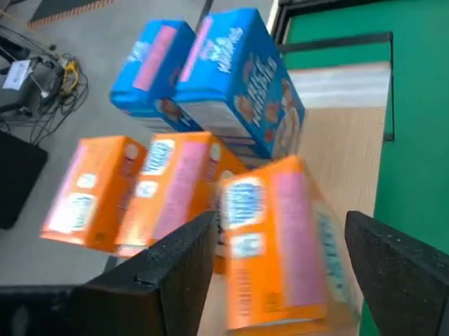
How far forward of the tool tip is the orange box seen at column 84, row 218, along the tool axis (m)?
0.059 m
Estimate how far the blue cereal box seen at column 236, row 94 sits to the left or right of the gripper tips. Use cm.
2.1 cm left
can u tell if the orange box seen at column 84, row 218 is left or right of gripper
Left
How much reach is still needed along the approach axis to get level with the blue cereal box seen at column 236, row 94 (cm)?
9.2 cm
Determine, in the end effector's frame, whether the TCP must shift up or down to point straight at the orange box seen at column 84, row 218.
Down
